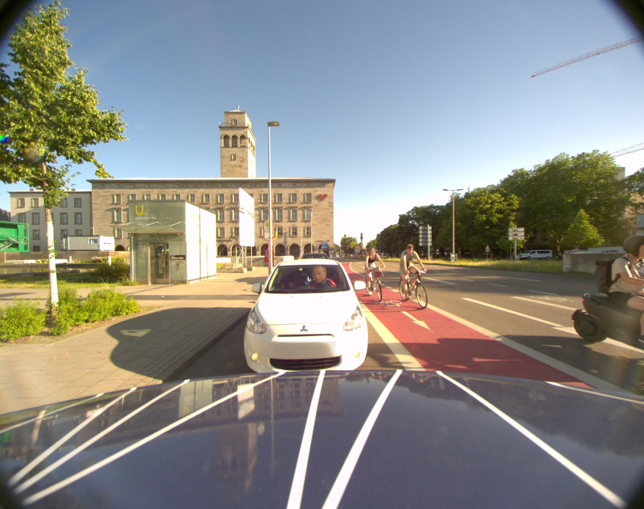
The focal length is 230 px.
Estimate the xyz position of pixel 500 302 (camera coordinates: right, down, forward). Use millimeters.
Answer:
(5635, 1439, 7186)

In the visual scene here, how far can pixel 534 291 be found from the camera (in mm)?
8774

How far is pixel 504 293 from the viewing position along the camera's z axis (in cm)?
860

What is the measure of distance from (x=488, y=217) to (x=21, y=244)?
100m

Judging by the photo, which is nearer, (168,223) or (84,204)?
(168,223)

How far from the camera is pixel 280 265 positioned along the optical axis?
28049 mm

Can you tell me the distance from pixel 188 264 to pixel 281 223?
45.3 metres

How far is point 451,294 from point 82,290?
1567 cm

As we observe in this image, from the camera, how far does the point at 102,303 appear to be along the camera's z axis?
563 centimetres

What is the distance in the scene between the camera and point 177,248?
11296mm

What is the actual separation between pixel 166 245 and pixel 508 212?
63.7 m

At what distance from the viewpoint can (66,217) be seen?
58543 mm

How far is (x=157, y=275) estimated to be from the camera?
1192 centimetres

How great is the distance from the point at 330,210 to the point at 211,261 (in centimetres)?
4442

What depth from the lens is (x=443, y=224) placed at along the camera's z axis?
205 feet

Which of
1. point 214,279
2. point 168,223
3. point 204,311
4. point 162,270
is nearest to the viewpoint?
point 204,311

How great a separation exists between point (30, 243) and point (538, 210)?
12663cm

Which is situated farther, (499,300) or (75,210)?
(75,210)

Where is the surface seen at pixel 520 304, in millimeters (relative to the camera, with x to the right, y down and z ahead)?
(5958, 1417, 6829)

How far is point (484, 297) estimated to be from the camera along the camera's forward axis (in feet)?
26.3

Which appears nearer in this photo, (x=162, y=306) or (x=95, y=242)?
(x=162, y=306)

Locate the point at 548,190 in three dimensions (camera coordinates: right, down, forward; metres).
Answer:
(54.34, -16.12, 54.50)

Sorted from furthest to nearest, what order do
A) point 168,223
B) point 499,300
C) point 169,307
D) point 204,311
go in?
1. point 168,223
2. point 499,300
3. point 169,307
4. point 204,311
